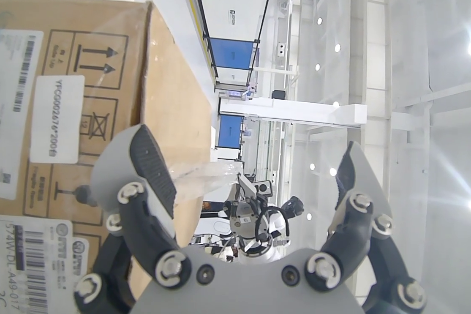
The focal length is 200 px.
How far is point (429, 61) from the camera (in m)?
4.020
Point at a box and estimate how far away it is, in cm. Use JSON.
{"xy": [96, 40], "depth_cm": 11.3}
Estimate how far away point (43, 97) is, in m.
0.109
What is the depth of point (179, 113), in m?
0.185
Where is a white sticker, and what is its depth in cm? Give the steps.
Pixel: (58, 97)
Edges: (53, 163), (60, 75)
Apparent size = √((60 − 53)² + (163 − 75)²) = 88 px
Physical size ≈ 5.0 cm
Depth = focal length × physical size / apparent size = 200 × 5.0 / 88 = 11.4 cm
